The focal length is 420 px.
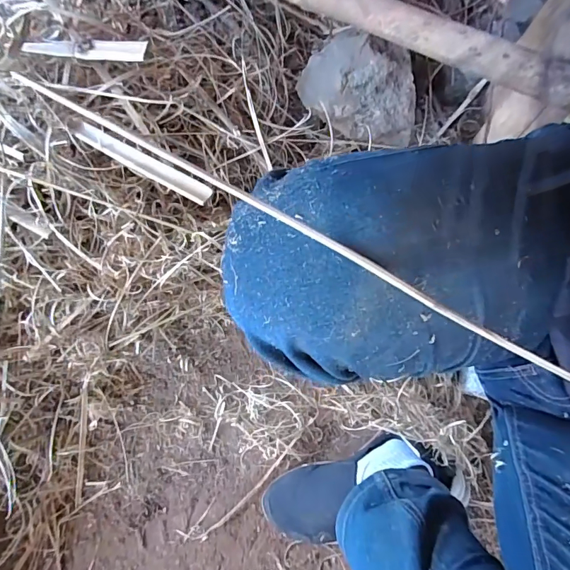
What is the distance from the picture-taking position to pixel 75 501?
23.46 inches

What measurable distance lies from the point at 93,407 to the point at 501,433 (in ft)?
1.686

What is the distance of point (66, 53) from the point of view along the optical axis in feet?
1.745

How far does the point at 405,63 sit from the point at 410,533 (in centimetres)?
58.6

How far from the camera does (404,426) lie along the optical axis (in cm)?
54.9

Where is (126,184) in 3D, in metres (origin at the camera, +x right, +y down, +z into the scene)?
(-0.211, -0.134, 0.548)

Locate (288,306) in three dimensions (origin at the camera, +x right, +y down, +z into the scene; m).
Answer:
(0.001, 0.011, 0.210)

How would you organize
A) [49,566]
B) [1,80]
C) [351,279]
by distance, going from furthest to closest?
[49,566] > [1,80] > [351,279]

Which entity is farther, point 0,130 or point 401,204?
point 0,130

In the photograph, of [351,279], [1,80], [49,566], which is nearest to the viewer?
[351,279]

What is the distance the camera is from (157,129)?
56.1 cm

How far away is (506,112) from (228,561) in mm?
728

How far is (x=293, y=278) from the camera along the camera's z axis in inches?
8.14

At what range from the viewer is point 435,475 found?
1.697ft

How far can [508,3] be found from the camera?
0.729 m

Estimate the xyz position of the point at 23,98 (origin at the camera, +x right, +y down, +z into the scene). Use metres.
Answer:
(-0.329, -0.234, 0.515)

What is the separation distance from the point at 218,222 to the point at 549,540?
1.590 feet

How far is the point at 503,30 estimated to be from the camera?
2.440 ft

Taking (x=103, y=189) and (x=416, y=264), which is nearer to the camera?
(x=416, y=264)

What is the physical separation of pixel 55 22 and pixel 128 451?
0.593m

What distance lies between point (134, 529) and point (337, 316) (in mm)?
562

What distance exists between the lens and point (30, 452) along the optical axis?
58.6 centimetres

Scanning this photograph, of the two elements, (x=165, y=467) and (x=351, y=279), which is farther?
(x=165, y=467)
